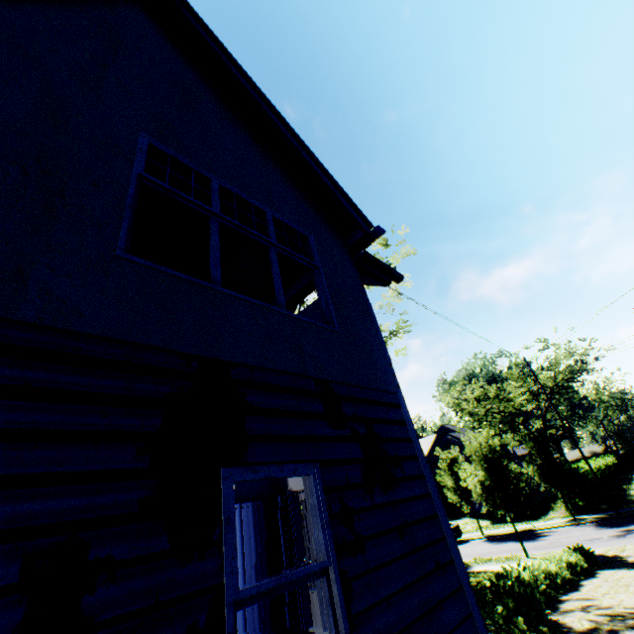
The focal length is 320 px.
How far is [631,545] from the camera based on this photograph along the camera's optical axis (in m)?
14.2

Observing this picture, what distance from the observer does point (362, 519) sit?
3.10 metres

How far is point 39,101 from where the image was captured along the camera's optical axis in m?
3.00

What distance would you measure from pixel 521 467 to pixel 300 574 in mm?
59140

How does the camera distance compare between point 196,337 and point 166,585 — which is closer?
point 166,585

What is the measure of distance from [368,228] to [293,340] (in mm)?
3723

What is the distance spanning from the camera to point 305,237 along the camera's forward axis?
5.59 m

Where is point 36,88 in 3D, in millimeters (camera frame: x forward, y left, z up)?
(3055, 2706, 2200)

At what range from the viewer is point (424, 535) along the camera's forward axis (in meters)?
3.62

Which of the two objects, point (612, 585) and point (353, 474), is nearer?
point (353, 474)

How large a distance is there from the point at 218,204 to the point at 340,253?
2.71 metres

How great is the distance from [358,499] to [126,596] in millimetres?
2109

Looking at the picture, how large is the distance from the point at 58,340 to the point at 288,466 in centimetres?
200

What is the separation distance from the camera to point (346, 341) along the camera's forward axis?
15.2 ft

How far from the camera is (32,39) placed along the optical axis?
3.37 meters

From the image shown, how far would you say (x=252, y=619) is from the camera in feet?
19.0

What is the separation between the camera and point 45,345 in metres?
2.02

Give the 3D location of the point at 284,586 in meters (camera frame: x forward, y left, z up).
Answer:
(2.31, 0.24, -1.97)

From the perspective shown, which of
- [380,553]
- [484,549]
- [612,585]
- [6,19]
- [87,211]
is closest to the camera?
[87,211]

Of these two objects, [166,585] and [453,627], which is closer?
[166,585]

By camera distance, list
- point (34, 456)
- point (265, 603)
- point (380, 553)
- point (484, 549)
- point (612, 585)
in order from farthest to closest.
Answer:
1. point (484, 549)
2. point (612, 585)
3. point (265, 603)
4. point (380, 553)
5. point (34, 456)

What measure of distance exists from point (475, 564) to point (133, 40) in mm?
24421

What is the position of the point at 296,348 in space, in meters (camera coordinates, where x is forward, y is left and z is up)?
(3.77, 0.24, -0.37)
